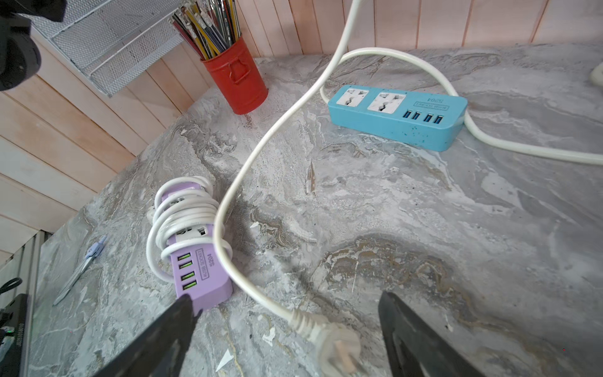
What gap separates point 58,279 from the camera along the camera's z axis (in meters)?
0.388

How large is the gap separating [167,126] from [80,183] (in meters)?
0.261

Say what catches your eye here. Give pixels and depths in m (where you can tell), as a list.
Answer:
- blue power strip [398,114]: 0.249 m
- white cord [247,163]
- marble table [424,212]: 0.205 m
- purple power strip [195,261]: 0.220 m

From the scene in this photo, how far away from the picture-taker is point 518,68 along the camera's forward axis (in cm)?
25.5

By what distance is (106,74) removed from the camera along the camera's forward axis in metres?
0.463

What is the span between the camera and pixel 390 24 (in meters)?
0.396

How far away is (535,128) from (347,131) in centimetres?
18.9

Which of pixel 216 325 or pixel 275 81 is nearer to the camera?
pixel 216 325

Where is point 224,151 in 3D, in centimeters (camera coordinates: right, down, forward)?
(-12.8, -6.4, 41.4)

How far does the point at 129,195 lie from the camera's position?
46.6 cm

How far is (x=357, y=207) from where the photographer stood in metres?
0.236

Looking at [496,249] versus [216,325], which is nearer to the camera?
[496,249]

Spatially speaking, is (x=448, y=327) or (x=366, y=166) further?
(x=366, y=166)

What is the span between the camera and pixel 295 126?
36.8 cm

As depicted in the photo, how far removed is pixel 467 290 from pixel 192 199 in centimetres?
27.2

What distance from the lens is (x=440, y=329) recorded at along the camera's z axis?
15.5 cm

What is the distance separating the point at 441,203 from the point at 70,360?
1.564ft

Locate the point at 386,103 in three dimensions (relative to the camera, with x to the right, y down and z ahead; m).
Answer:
(0.125, -0.099, 0.270)
